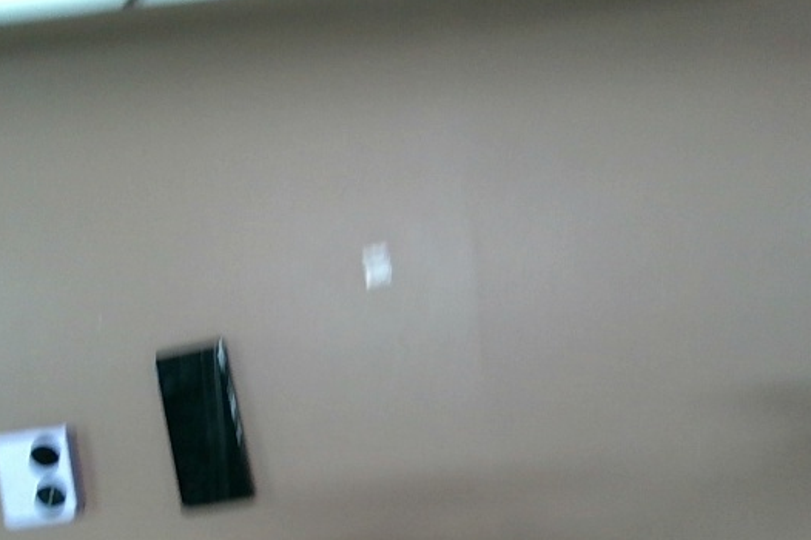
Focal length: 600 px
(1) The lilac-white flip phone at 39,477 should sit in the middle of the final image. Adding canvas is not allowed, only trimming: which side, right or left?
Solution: right
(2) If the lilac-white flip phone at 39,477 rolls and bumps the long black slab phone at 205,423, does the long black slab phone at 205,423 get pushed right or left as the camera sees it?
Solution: right
